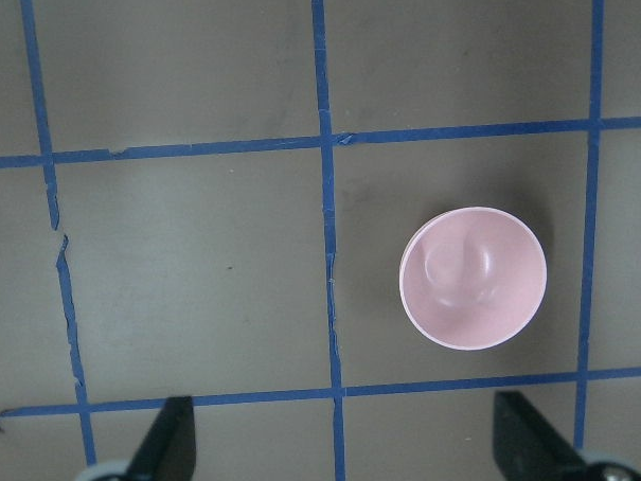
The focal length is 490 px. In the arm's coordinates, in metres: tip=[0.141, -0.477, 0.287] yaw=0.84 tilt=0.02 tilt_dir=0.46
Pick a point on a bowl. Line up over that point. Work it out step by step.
Bowl: at (473, 274)
Where the gripper would land: (314, 257)
Offset right in the picture ~ 0.144 m
Offset up in the picture ~ -0.020 m
Picture right, in the arm's axes = (cos(yaw), sin(yaw)) = (cos(0.84), sin(0.84)) = (0.667, 0.745)
Picture up, in the arm's axes = (-sin(yaw), cos(yaw)) = (-0.745, 0.667)
Move = offset right * picture right + offset up * picture up = 0.144 * (0.667, 0.745) + (-0.020) * (-0.745, 0.667) = (0.111, 0.094) m
Target = tip + move = (0.141, -0.477) + (0.111, 0.094) = (0.252, -0.383) m
Distance to move = sqrt(0.111**2 + 0.094**2) = 0.145 m
Lined up before the move (within 0.02 m)? 0.145 >= 0.02, so no
